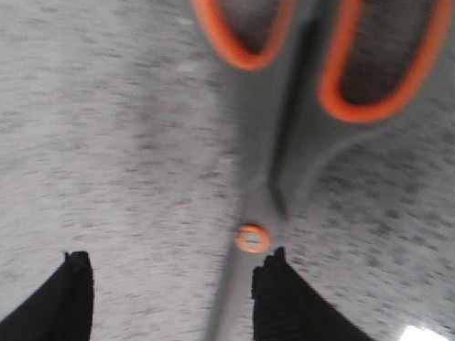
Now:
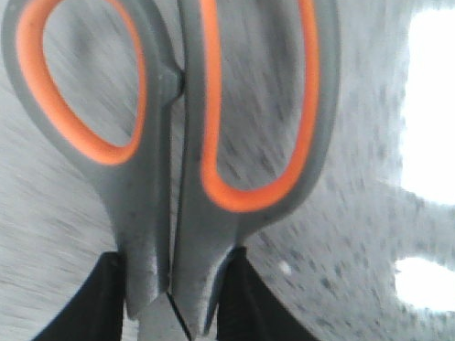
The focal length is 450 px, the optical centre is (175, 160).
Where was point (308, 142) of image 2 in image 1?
moved
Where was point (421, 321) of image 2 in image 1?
out of view
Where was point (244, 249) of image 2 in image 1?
on the gripper
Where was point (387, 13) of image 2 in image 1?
out of view
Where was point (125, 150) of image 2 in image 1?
moved
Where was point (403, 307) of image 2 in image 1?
out of view
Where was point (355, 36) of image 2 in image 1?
out of view
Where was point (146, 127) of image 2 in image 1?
moved
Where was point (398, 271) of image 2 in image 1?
out of view
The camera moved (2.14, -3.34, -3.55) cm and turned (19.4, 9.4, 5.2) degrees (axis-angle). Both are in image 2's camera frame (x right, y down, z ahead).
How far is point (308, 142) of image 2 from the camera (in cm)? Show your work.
In image 1: it moved, so can't triangulate
Estimated depth ≈ 10.9 cm
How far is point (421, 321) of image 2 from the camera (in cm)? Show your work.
In image 1: out of view, so can't triangulate
Estimated depth ≈ 14.8 cm
